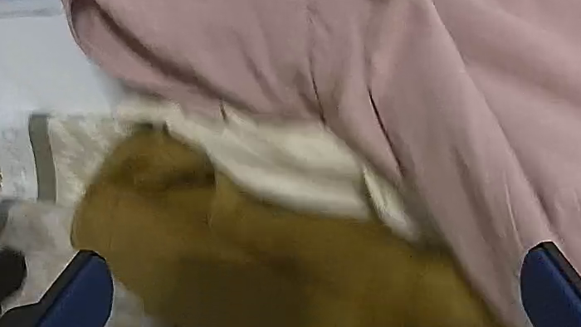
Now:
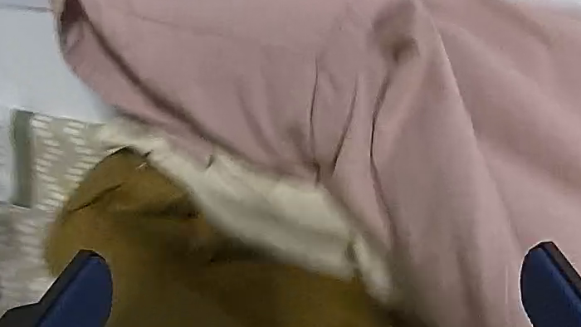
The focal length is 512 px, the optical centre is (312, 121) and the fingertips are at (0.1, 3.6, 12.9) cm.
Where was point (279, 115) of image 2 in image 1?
[280, 63]
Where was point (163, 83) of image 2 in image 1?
[171, 49]
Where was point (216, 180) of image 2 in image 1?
[229, 138]
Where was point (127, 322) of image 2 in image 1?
[156, 287]
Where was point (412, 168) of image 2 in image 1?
[408, 95]
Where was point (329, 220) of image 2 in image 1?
[339, 159]
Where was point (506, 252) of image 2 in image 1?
[503, 162]
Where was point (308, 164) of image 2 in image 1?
[312, 106]
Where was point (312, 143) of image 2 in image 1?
[313, 85]
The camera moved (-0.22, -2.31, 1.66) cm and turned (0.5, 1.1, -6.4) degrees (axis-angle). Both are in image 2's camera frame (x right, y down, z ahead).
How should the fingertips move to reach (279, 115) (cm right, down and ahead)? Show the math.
In image 1: (280, 63)
Lens distortion: small
With the camera's turn undone = (280, 63) rotated by (-0.5, -1.1, 6.4) degrees = (277, 64)
Disparity in y = 64 - 115 = -51 px
Pixels from centre = 64 - 121 = -57 px
Depth = (focal length * move down - pixels from centre * move ahead) / disparity = (512 * (-2.31) - (-57) * 1.66) / (-51) = (-1182.72 - (-94.62)) / (-51) = -1088.1 / (-51) = 21.3 cm
Right of the camera = (x - centre x) * depth / focal length = (279 - 312) * 21.3 / 512 = -1.4 cm
Down from the camera = (y - centre y) * depth / focal length = (115 - 121) * 21.3 / 512 = -0.2 cm
From the fingertips = (right, down, depth) - fingertips = (-1.4, -0.2, 21.3) - (0.1, 3.6, 12.9) = (-1.5, -3.8, 8.4) cm
Is that point where the fingertips would close? no
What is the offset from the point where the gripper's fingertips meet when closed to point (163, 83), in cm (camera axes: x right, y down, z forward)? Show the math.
In image 1: (171, 49)
Lens distortion: small
With the camera's turn undone = (171, 49) rotated by (-0.5, -1.1, 6.4) degrees = (169, 37)
Disparity in y = 37 - 83 = -46 px
Pixels from centre = 37 - 121 = -84 px
Depth = (focal length * move down - pixels from centre * move ahead) / disparity = (512 * (-2.31) - (-84) * 1.66) / (-46) = (-1182.72 - (-139.44)) / (-46) = -1043.28 / (-46) = 22.7 cm
Right of the camera: about -6.8 cm
Down from the camera: about -1.8 cm
From the fingertips = (right, down, depth) - fingertips = (-6.8, -1.8, 22.7) - (0.1, 3.6, 12.9) = (-6.9, -5.4, 9.8) cm
Is that point where the fingertips would close? no
